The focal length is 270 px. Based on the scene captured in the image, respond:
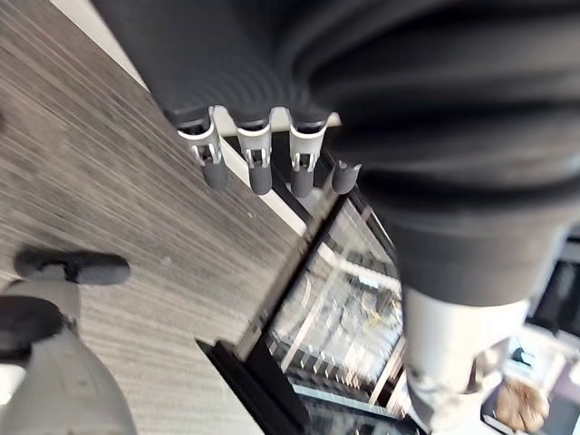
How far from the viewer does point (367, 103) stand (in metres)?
0.073

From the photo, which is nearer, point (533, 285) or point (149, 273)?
point (533, 285)

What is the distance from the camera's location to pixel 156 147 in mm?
635

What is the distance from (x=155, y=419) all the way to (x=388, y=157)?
1.028 meters

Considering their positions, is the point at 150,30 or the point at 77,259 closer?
the point at 150,30

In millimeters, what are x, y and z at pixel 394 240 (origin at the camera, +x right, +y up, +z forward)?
(38, -6, 108)

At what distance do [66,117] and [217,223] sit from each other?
0.391 metres

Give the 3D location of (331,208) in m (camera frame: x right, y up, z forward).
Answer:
(0.052, 0.027, 0.434)

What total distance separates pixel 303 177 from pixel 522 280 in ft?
0.411

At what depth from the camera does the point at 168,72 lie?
74mm

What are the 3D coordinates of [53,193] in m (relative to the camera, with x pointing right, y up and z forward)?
(-0.483, 0.063, 0.536)

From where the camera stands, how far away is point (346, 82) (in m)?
0.070

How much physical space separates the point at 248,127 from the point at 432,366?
0.157 m

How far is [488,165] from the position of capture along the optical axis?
0.226 feet

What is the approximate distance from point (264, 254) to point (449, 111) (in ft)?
2.943

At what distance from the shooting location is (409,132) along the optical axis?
0.073 m

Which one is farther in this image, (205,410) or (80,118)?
(205,410)

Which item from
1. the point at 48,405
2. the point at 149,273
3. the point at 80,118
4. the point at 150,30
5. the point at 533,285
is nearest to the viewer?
the point at 150,30

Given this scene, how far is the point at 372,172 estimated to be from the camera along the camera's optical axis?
3.62 inches

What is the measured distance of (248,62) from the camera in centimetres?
7.1

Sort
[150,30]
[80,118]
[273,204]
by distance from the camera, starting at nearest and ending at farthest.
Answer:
[150,30]
[80,118]
[273,204]

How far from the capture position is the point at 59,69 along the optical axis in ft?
1.657

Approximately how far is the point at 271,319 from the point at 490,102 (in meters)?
0.384
